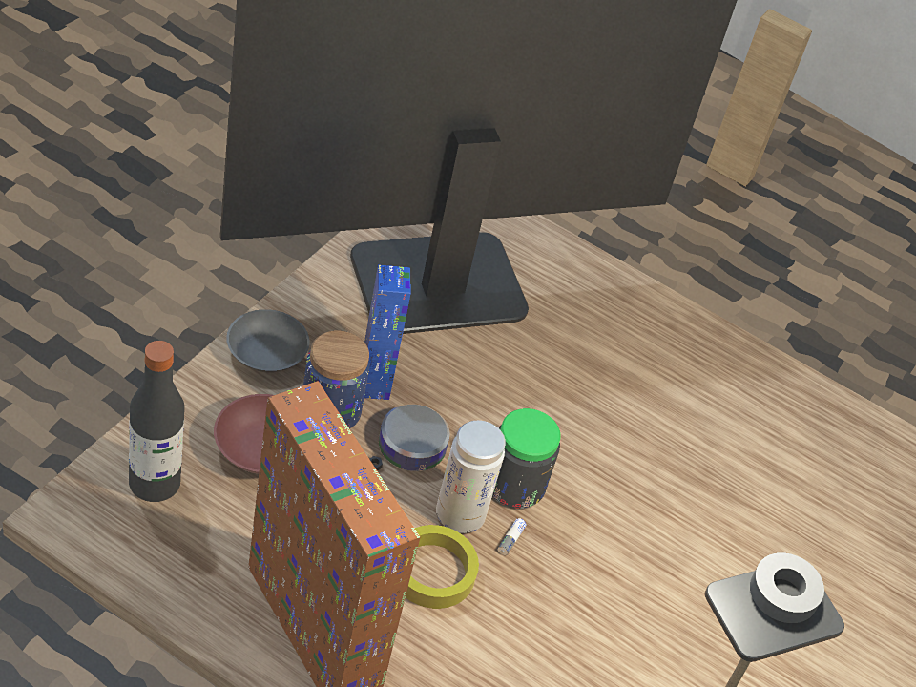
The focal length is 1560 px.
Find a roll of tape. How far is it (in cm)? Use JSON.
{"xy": [778, 599], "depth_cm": 146.4}
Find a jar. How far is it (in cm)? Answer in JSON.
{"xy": [340, 371], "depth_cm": 184.9}
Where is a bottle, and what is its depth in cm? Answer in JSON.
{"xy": [156, 428], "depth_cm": 172.1}
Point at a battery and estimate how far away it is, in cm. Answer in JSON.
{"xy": [511, 536], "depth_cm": 185.2}
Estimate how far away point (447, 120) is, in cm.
190.9
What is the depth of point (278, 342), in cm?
201.3
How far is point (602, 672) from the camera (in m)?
1.762
